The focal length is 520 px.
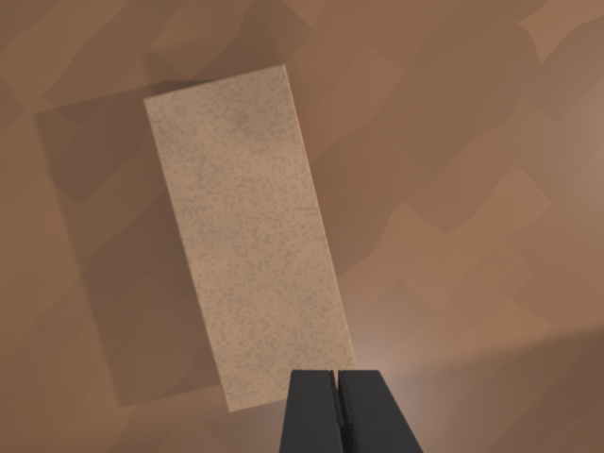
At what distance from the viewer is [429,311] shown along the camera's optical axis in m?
0.267

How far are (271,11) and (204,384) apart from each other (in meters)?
0.191

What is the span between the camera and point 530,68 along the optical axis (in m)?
0.253

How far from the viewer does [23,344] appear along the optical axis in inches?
10.45

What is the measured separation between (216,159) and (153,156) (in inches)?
2.05

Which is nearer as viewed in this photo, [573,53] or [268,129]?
[268,129]

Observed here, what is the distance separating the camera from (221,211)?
22.2 centimetres

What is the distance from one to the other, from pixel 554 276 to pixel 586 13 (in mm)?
131

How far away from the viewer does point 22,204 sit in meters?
0.257

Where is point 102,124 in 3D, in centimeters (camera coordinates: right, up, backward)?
(-9.8, 5.0, -25.3)

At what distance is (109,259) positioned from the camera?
0.856 ft

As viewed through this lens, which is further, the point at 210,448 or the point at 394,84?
the point at 210,448

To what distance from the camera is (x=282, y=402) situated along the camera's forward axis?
0.889ft

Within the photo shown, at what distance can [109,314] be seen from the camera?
26.4 centimetres

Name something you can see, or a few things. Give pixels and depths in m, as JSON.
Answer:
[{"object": "box", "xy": [251, 232], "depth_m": 0.224}]

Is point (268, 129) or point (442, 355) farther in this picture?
point (442, 355)

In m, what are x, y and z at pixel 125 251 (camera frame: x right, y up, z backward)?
(-0.090, -0.013, -0.261)

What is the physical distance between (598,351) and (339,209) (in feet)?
0.511
